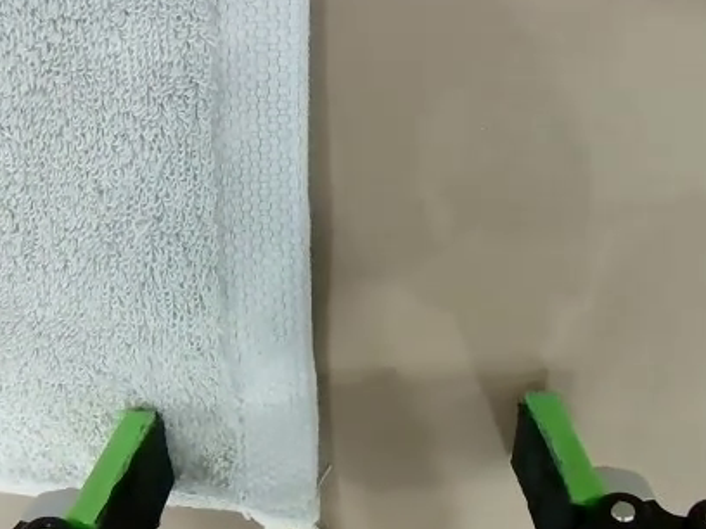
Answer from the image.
> I need to know which of the surface at x=371, y=272 and the surface at x=438, y=510 is farther from the camera. Answer in a sentence.
The surface at x=438, y=510 is further.
> I'm checking: the surface at x=480, y=277 further than 25 centimetres from the camera? Reply YES or NO.
NO
> How far would I have to move to get from the towel seen at x=32, y=159 to the surface at x=132, y=286 in a straight line? Tell me briefly.
approx 3.4 centimetres
> The surface at x=215, y=478 nearer to the lens than the surface at x=329, y=178? Reply YES or NO.
NO
